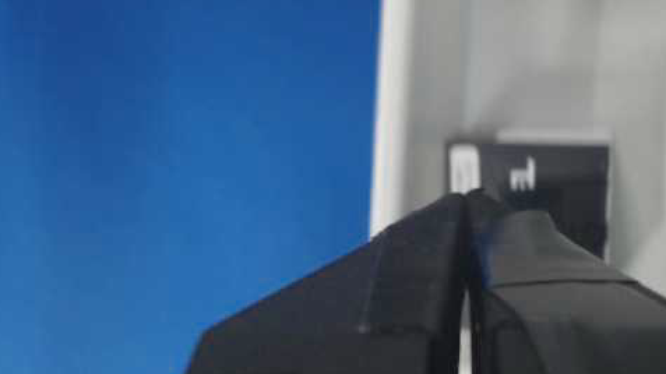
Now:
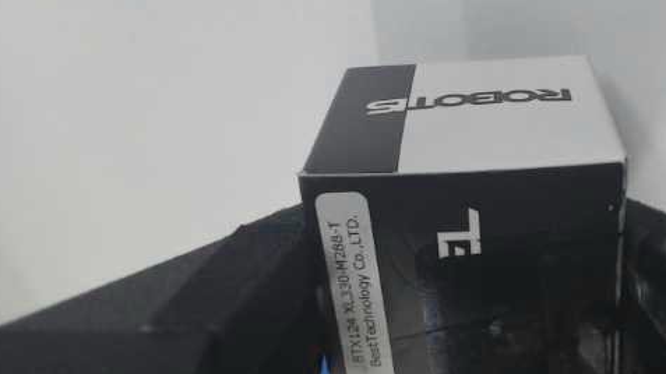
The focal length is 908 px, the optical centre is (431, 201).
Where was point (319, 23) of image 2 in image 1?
out of view
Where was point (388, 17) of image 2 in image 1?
out of view
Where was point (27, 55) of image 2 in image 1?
out of view
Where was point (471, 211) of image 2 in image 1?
out of view
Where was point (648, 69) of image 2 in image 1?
out of view
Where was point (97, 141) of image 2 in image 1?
out of view
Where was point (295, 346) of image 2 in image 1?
on the gripper
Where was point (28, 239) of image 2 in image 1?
out of view
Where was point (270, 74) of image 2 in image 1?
out of view
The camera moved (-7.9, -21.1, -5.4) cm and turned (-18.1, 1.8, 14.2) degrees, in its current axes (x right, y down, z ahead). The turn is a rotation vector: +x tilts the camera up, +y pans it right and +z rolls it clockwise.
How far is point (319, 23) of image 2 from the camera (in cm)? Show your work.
Match in image 1: out of view, so can't triangulate
Estimated depth ~ 19.4 cm
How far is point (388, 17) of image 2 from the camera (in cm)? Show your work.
Match in image 1: out of view, so can't triangulate
Estimated depth ~ 19.2 cm
